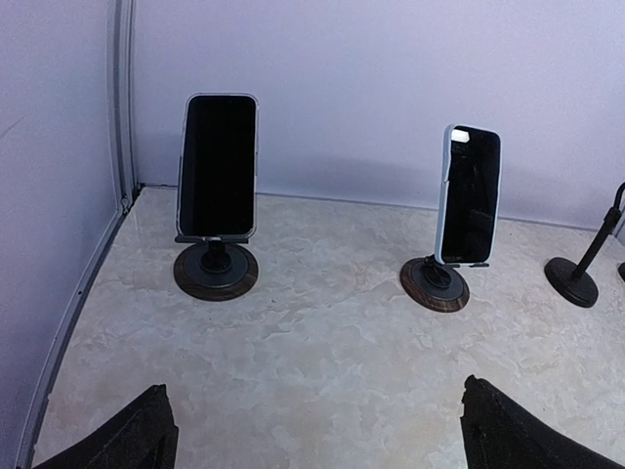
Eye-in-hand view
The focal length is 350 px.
Depth to the phone at (472, 150), please. I need it in meters. Tell me briefly. -> Around 0.326 metres.
Based on this wrist cam shot, is the phone at (472, 150) left of where the TCP is now? Reply YES or NO. -> NO
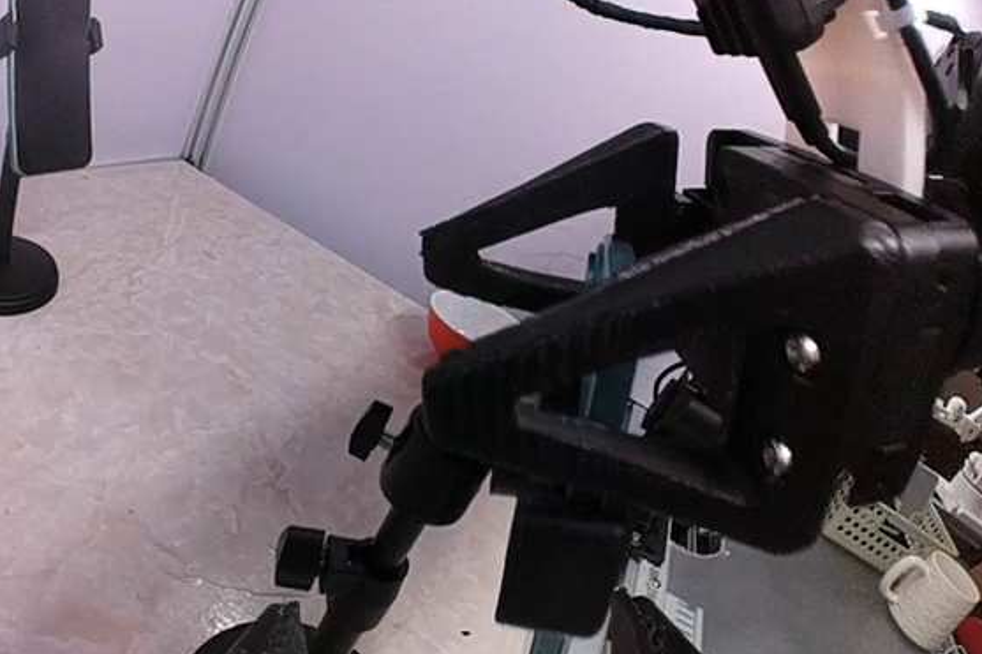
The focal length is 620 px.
Depth to the phone at (48, 64), please. I need it in meters. Tell me briefly. -> Around 0.340 metres.
Based on this wrist cam shot, is the phone at (48, 64) left of where the TCP is now? Reply YES or NO. -> YES
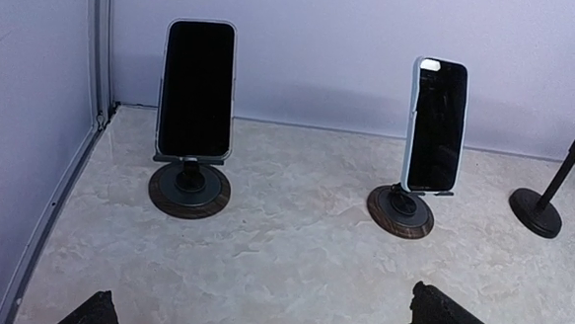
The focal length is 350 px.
Depth to the phone at (440, 80), please. I need it in meters. Tell me briefly. -> Around 0.338 metres.
Based on this wrist cam shot, is the phone at (440, 80) left of where the TCP is now? Reply YES or NO. -> NO
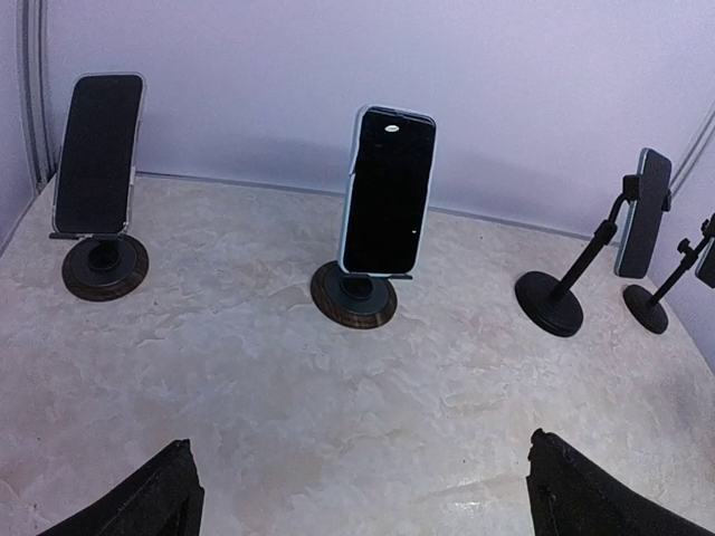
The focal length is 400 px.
Depth to the phone at (393, 140), please. I need it in meters. Tell me briefly. -> Around 0.320 metres.
Based on this wrist cam shot, is the phone at (393, 140) left of where the TCP is now? Reply YES or NO. -> NO
